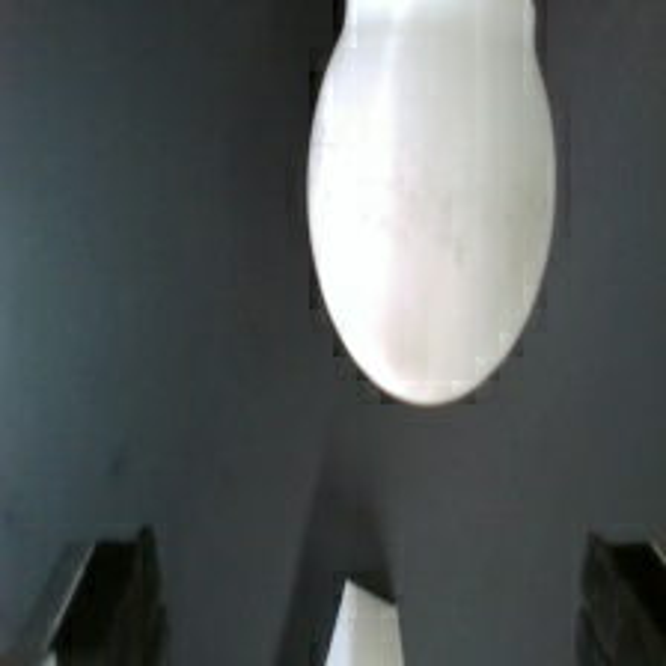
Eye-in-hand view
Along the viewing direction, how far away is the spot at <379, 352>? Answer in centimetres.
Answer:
Seen from the camera, the spot at <379, 352> lies at a depth of 11 centimetres.
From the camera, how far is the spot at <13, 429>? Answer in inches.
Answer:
The spot at <13, 429> has a depth from the camera of 6 inches.
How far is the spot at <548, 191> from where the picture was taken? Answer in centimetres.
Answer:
In this image, the depth of the spot at <548, 191> is roughly 10 centimetres.
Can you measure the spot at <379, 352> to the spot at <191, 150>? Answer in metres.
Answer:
A straight line from the spot at <379, 352> to the spot at <191, 150> would be 0.08 metres long.
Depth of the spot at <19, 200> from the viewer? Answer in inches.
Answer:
In camera coordinates, the spot at <19, 200> has a depth of 6 inches.
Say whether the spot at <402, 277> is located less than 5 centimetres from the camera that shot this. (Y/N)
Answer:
N
